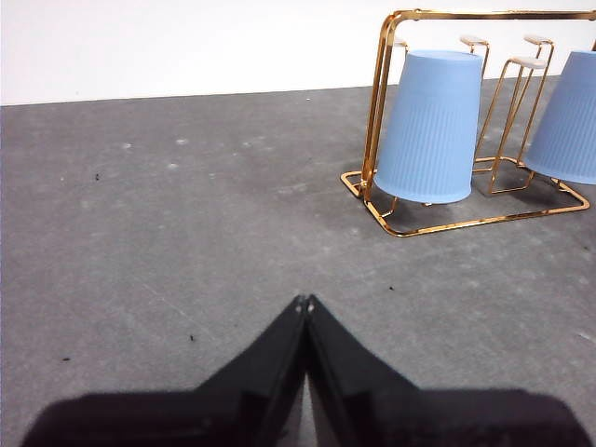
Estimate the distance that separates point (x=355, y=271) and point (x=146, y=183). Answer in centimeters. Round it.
24 centimeters.
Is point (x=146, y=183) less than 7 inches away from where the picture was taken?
No.
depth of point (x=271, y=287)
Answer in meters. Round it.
0.31 meters.
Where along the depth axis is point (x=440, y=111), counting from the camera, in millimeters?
310 millimeters.
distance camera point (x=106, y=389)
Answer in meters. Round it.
0.23 meters.
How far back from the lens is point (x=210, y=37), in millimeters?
664 millimeters.
